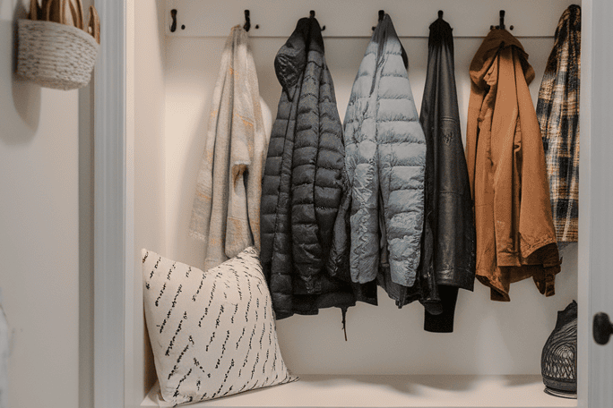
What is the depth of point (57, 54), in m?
1.727
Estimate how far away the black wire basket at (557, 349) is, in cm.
273.4
